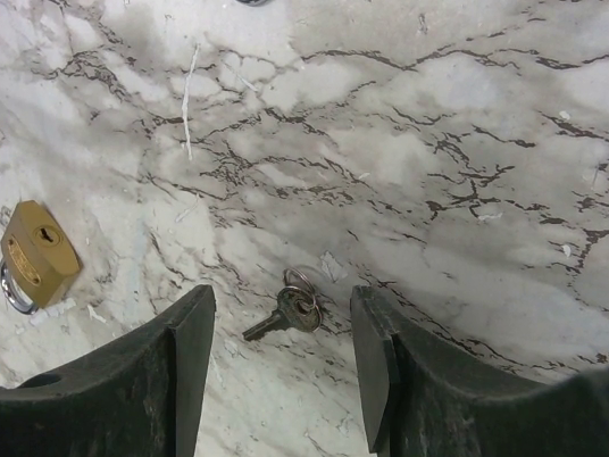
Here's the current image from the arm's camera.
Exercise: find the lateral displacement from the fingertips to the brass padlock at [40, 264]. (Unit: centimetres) left 12.9cm
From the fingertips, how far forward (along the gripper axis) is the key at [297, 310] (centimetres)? about 0.6cm
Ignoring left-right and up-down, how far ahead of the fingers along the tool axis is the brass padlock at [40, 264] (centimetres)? about 5.7cm
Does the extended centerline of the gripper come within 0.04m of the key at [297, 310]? yes
